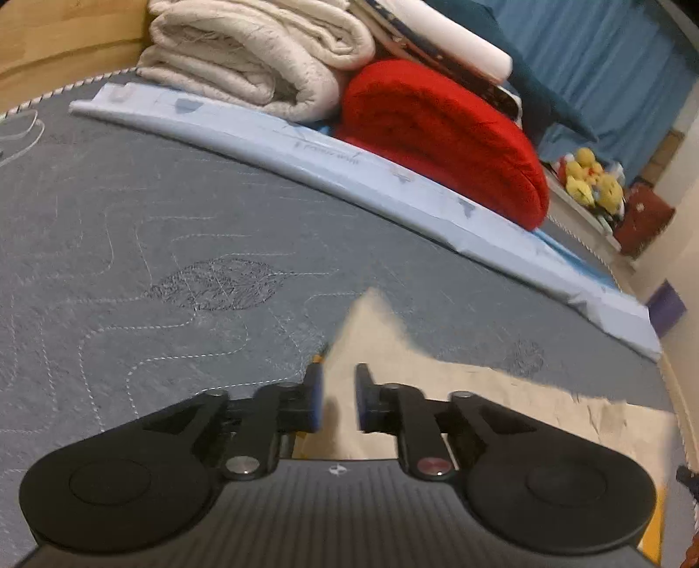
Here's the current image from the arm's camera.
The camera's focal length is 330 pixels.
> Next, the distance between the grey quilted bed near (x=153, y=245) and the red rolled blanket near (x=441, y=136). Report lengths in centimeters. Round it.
I'd say 60 centimeters.
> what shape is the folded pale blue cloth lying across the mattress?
a long, narrow strip
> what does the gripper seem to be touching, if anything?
it seems to be touching a cream-coloured cloth that's bunched up around its fingers.
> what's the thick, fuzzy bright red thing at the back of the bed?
it looks like a folded or rolled-up red blanket.
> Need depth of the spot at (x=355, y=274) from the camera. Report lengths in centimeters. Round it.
42 centimeters from the camera.
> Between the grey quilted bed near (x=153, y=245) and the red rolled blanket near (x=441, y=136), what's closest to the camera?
The grey quilted bed is closer to the camera.
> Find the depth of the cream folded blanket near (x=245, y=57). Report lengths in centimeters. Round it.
About 58 centimeters from the camera.
